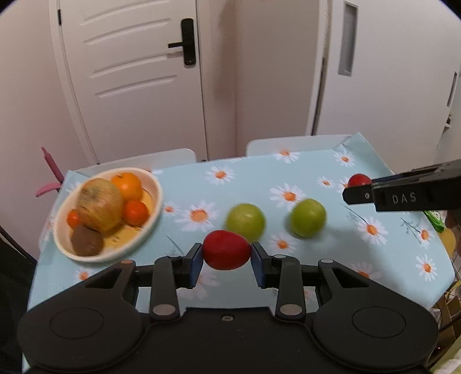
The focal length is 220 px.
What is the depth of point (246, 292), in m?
0.240
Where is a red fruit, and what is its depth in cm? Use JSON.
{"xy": [226, 251], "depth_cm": 13.9}
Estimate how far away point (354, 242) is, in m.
0.282
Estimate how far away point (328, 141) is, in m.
0.451
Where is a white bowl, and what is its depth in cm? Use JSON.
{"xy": [61, 230], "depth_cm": 27.4}
